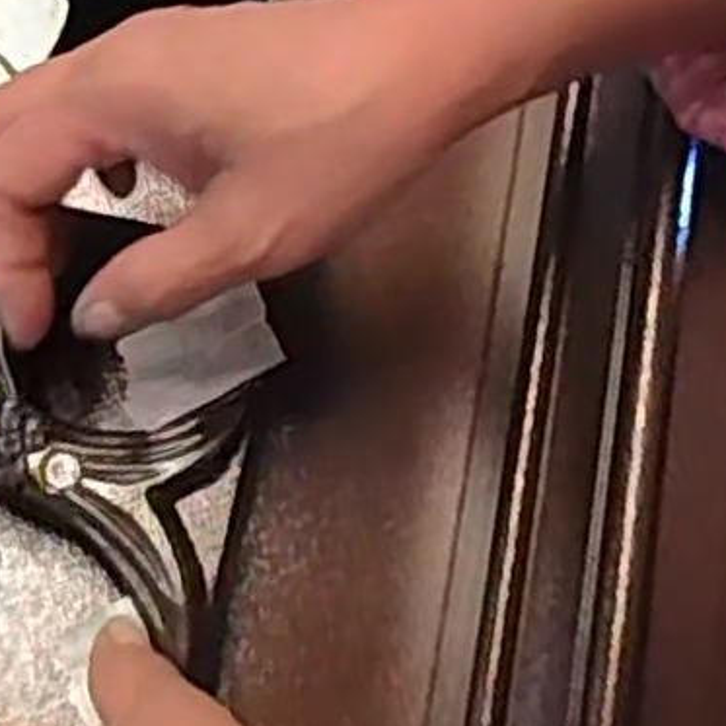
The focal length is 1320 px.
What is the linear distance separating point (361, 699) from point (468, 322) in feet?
0.414

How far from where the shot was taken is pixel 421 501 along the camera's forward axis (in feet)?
1.419

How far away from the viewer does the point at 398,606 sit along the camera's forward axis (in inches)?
16.65

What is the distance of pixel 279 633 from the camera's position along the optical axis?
16.36 inches

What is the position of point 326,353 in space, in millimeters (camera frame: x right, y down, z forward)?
(-13, -3, 436)

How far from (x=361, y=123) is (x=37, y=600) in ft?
0.627

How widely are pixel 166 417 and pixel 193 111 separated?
0.110m

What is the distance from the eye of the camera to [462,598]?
16.73 inches

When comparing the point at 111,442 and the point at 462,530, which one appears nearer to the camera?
the point at 111,442

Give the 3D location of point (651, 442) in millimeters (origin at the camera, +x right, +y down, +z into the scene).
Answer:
(75, 20, 360)

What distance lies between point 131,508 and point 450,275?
144 millimetres

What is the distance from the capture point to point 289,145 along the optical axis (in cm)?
30.2

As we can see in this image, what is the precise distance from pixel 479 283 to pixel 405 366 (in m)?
0.039

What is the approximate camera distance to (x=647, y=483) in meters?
0.359

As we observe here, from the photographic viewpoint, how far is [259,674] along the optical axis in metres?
0.412

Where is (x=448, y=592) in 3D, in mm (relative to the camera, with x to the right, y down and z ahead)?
(26, 71, 425)

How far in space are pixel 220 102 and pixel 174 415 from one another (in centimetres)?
11.3

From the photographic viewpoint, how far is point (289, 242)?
309 mm

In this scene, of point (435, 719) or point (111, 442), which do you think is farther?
point (435, 719)

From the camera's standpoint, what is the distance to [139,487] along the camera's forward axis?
0.367 metres
